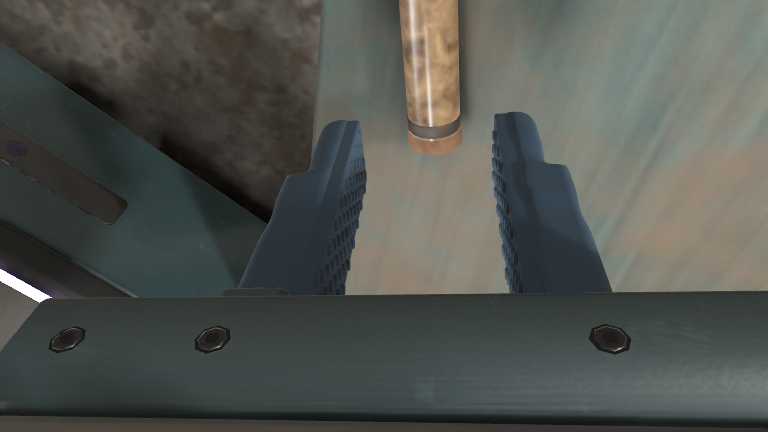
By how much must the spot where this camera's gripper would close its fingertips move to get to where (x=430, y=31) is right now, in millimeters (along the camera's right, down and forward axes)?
(1, -36, 8)

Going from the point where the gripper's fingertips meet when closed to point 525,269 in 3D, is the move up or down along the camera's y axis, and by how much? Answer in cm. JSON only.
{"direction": "down", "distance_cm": 2.9}

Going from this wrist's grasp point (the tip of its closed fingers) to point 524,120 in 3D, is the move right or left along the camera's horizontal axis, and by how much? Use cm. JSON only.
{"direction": "right", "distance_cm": 2.4}

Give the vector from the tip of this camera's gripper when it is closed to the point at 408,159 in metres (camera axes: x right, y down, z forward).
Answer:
(-0.003, -0.003, 0.061)

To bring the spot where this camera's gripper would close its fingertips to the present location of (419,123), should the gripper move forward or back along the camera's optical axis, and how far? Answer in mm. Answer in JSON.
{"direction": "forward", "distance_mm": 28}

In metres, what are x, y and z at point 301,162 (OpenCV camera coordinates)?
(-0.064, -0.041, 0.440)

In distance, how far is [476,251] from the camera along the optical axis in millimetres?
249

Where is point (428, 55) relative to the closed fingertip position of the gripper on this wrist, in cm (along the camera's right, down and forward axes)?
(0.1, -3.0, 1.2)

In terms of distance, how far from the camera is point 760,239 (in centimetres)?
21.8

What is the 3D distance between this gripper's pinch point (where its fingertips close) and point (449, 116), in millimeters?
31

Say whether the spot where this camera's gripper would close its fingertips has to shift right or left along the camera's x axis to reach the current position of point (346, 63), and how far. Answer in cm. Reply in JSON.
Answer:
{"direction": "left", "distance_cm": 2.6}

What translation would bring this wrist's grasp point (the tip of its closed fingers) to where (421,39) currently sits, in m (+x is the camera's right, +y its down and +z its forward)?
(-0.001, -0.034, 0.010)

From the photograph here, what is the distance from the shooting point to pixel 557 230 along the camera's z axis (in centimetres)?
10.8

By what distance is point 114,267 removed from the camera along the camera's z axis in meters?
0.344

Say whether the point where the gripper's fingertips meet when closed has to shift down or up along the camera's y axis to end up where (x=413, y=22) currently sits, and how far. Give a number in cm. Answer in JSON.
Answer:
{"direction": "up", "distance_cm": 3.8}

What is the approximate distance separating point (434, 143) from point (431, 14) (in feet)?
0.143

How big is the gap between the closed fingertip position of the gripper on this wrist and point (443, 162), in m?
0.060

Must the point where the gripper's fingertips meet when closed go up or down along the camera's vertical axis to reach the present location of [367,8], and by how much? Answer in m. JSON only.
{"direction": "up", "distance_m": 0.049}
